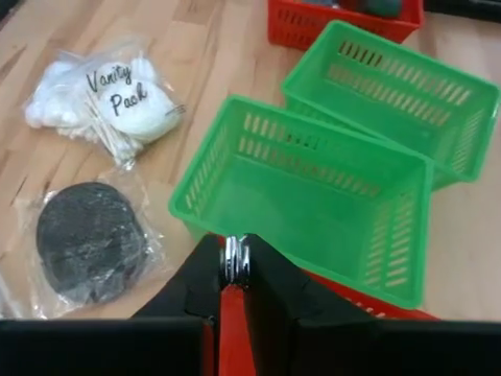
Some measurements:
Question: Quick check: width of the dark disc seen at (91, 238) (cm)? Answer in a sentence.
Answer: The width of the dark disc seen at (91, 238) is 7.3 centimeters.

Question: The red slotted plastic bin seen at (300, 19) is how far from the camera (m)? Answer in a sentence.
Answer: From the viewpoint of this photo, the red slotted plastic bin seen at (300, 19) is 0.337 meters away.

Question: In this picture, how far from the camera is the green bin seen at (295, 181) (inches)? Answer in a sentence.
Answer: In camera coordinates, the green bin seen at (295, 181) has a depth of 11.4 inches.

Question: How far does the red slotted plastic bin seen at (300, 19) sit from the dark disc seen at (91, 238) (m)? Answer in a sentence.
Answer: A straight line from the dark disc seen at (91, 238) to the red slotted plastic bin seen at (300, 19) would be 0.288 meters long.

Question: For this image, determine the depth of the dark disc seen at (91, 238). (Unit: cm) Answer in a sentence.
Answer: Measured from the camera, the dark disc seen at (91, 238) is 24.6 centimeters away.

